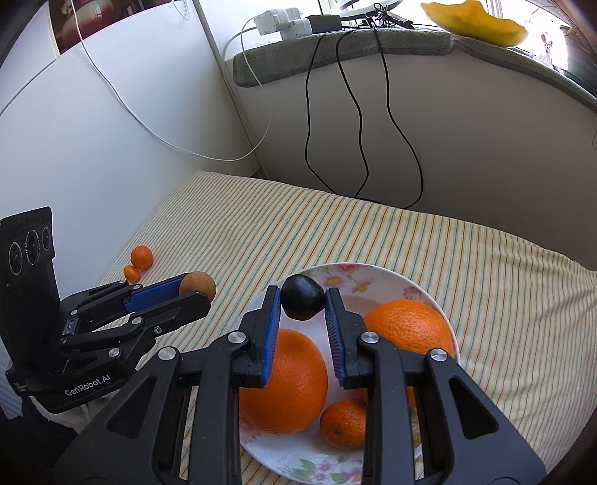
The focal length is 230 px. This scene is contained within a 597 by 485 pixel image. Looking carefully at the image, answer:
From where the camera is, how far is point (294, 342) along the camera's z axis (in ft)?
0.427

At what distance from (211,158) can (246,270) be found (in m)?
0.293

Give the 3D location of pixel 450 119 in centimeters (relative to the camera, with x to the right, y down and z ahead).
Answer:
(22.1, -17.2, 25.2)

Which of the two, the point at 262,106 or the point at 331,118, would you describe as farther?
the point at 262,106

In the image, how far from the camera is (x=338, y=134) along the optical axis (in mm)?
373

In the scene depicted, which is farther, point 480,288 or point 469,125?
point 469,125

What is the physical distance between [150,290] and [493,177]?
18.22 inches

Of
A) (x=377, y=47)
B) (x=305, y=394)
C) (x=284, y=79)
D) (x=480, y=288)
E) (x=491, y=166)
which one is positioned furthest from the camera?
(x=284, y=79)

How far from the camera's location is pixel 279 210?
0.288 meters

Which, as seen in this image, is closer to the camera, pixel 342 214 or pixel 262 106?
pixel 342 214

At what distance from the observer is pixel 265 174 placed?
603mm

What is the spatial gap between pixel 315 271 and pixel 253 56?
415 millimetres

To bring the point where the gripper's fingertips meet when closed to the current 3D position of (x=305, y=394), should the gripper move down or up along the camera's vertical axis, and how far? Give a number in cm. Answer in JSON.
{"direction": "down", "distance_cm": 5.2}

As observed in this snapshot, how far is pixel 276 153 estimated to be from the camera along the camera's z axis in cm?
49.9

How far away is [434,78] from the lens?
0.719 ft

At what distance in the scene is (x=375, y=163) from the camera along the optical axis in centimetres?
38.4

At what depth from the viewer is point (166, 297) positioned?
0.457ft

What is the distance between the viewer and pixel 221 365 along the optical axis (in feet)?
0.202

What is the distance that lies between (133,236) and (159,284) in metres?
0.320

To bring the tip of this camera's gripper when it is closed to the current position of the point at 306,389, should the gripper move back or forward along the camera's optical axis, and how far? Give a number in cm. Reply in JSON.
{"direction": "back", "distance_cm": 2.1}

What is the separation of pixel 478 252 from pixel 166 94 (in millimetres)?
547

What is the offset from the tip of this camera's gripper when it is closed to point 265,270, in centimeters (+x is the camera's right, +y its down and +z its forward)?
(-3.7, -0.1, 11.2)

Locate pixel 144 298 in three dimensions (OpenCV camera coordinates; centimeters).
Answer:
(-11.0, 4.4, 13.1)

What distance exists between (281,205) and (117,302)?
0.725ft

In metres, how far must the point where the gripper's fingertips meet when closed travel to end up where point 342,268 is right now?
0.065

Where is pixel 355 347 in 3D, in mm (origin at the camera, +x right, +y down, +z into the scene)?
(20, 40, 74)

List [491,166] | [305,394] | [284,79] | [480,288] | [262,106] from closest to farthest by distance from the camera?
[305,394], [480,288], [491,166], [284,79], [262,106]
